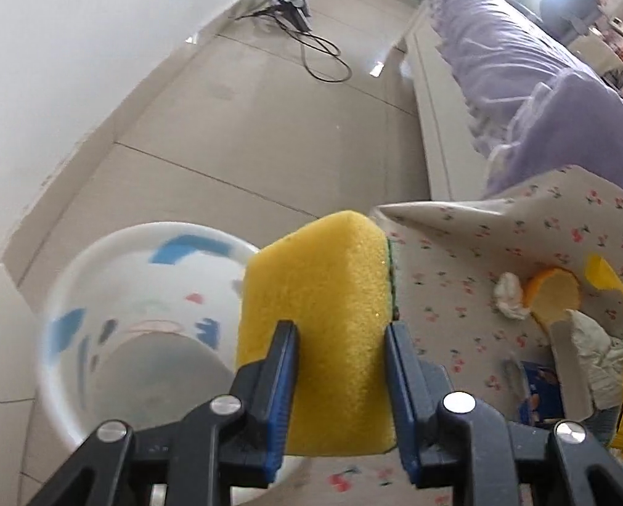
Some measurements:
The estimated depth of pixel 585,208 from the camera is 26.5 centimetres.
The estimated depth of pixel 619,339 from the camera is 31.1 centimetres.
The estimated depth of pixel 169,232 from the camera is 24.9 centimetres.
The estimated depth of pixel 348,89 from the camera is 108.6 centimetres.
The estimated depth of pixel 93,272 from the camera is 21.9 centimetres.
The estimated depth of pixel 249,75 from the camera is 93.3 centimetres.
